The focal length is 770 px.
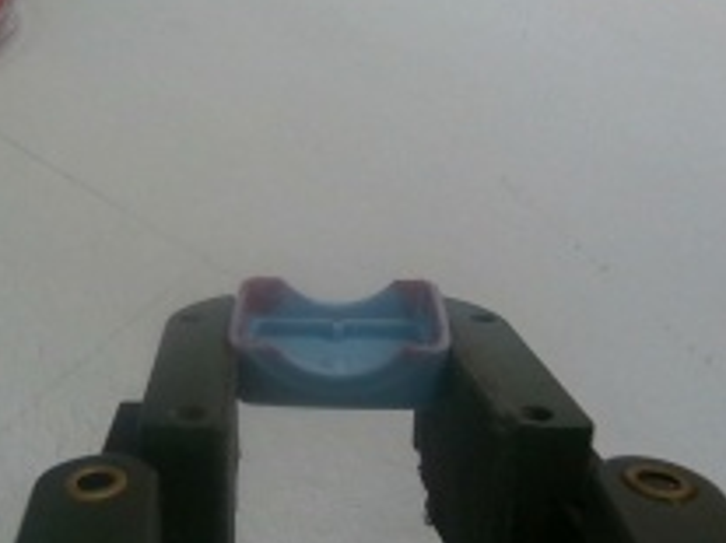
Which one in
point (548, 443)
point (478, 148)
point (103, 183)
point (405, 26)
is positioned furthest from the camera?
point (405, 26)

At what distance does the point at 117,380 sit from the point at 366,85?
0.144 m

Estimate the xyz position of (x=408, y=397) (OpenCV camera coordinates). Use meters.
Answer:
(0.005, 0.014, 0.082)

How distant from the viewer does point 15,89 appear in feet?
0.736

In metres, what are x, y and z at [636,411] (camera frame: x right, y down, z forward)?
(0.062, 0.032, 0.182)

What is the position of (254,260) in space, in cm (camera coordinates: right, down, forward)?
(-2.8, -0.3, 19.3)

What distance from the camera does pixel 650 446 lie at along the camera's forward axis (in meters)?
0.176

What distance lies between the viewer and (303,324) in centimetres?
8.3

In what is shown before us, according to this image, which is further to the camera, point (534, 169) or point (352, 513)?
point (534, 169)

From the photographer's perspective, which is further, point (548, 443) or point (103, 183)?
point (103, 183)

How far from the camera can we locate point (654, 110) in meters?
0.285

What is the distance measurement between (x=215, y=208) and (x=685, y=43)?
0.718 ft

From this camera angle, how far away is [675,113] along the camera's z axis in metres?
0.285

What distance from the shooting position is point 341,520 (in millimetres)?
146

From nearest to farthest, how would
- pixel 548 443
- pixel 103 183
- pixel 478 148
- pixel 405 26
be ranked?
1. pixel 548 443
2. pixel 103 183
3. pixel 478 148
4. pixel 405 26

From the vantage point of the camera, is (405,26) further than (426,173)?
Yes

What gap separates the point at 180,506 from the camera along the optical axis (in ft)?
0.201

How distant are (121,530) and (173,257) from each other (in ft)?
0.465

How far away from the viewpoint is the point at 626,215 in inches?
9.33

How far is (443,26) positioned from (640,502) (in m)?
0.263

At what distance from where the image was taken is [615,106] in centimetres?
28.2

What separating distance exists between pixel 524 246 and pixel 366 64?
0.095m

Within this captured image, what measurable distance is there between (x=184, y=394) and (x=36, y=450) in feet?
0.306
